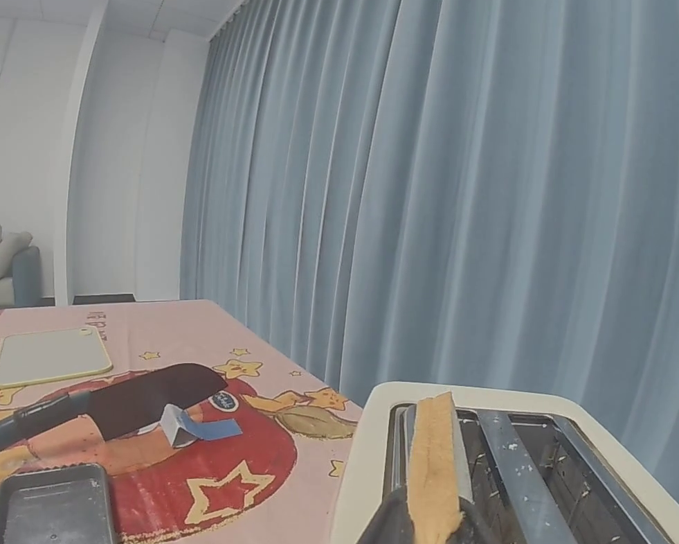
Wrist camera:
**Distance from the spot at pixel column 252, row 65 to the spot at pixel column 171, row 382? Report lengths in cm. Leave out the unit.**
250

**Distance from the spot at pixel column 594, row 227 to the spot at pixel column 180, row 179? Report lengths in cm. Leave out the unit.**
379

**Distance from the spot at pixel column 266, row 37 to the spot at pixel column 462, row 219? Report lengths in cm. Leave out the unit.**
207

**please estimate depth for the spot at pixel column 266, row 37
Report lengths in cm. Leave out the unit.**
219

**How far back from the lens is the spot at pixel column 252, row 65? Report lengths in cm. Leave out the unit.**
234

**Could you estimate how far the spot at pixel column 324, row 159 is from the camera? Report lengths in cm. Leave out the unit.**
148

